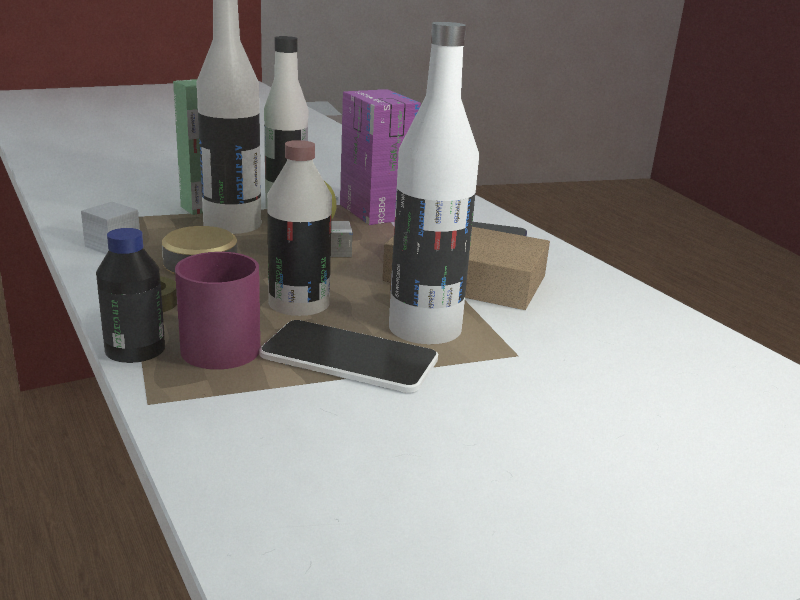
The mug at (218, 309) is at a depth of 72.1cm.
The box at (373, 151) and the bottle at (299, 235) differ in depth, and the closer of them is the bottle.
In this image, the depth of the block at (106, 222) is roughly 95.1cm.
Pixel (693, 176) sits 378.7cm from the camera.
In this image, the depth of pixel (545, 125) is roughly 380.1cm.
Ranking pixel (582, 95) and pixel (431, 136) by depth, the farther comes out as pixel (582, 95).
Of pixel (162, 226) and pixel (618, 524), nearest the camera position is pixel (618, 524).
